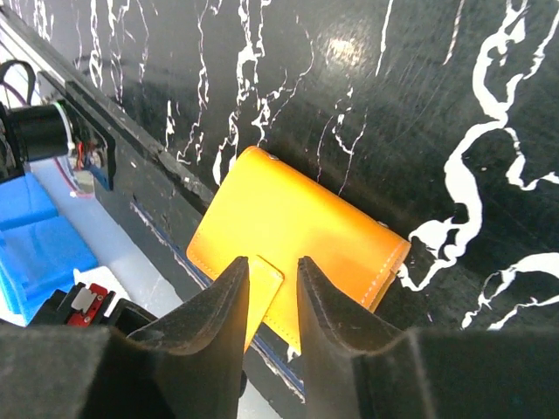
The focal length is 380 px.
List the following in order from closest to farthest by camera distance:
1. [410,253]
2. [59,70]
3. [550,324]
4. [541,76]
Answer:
[541,76] → [550,324] → [410,253] → [59,70]

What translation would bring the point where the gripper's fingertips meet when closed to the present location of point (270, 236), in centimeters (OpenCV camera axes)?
(-0.2, -0.6, 5.0)

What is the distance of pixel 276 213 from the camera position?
0.198m

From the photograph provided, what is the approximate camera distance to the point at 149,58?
0.960 feet

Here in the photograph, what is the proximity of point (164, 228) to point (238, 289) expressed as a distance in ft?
0.924

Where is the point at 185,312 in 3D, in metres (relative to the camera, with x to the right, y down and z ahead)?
(-0.022, 0.024, 0.088)

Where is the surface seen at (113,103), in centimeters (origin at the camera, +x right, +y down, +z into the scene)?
(-16.0, -10.3, 36.4)

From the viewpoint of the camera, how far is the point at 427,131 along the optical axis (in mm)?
157

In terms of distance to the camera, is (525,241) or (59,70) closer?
(525,241)

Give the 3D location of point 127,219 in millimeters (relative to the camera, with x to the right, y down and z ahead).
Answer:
(-174, 11, 431)

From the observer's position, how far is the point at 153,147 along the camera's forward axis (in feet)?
1.119

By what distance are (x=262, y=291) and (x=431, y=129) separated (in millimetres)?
114

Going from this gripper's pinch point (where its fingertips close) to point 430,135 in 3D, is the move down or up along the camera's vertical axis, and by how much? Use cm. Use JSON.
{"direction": "up", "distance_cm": 5.1}

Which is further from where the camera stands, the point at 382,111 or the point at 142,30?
the point at 142,30

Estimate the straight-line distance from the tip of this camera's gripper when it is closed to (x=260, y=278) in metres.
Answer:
0.055

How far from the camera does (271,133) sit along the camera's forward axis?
0.224 meters

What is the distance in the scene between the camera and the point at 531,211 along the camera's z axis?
0.139m

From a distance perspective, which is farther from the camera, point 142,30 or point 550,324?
point 142,30

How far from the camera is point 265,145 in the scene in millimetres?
230

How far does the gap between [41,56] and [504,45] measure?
52.8cm

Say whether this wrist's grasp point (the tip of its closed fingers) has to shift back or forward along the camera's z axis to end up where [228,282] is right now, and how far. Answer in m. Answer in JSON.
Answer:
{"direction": "back", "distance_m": 0.039}

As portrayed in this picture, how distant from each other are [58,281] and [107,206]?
165mm

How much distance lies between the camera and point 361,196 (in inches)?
7.53

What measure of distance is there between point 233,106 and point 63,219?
0.513 meters

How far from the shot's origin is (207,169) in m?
0.283

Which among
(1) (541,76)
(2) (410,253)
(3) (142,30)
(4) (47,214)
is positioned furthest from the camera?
(4) (47,214)

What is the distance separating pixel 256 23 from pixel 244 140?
0.068 meters
